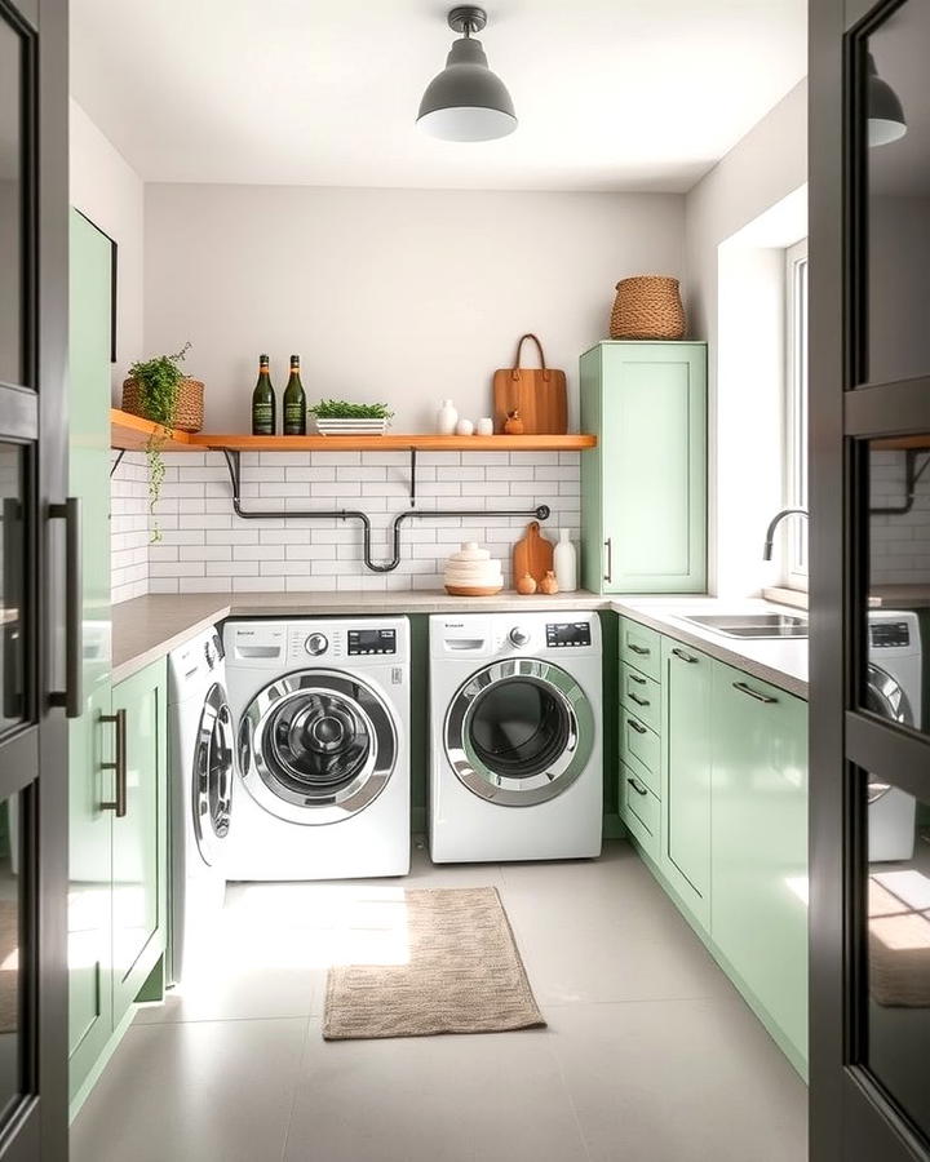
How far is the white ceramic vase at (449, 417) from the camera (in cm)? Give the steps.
Opposite edges: (448, 400), (446, 435)
Real span ≈ 14.5 cm
Span in pixels = sqrt((448 - 446)^2 + (435 - 400)^2) = 35 px
Focal length ≈ 1030 px
Depth = focal length * real span / span in pixels = 1030 * 14.5 / 35 = 426.7 cm
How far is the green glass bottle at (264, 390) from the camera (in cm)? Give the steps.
Opposite edges: (264, 354), (264, 436)
Real span ≈ 33.2 cm
Span in pixels = 436 - 354 = 82 px
Depth = focal length * real span / span in pixels = 1030 * 33.2 / 82 = 417.0 cm
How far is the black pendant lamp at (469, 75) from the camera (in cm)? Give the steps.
Opposite edges: (466, 5), (466, 143)
Real span ≈ 38.2 cm
Span in pixels = 143 - 5 = 138 px
Depth = focal length * real span / span in pixels = 1030 * 38.2 / 138 = 285.1 cm
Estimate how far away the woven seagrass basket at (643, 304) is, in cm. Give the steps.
Opposite edges: (609, 318), (686, 318)
Real span ≈ 31.0 cm
Span in pixels = 686 - 609 = 77 px
Depth = focal length * real span / span in pixels = 1030 * 31.0 / 77 = 414.7 cm
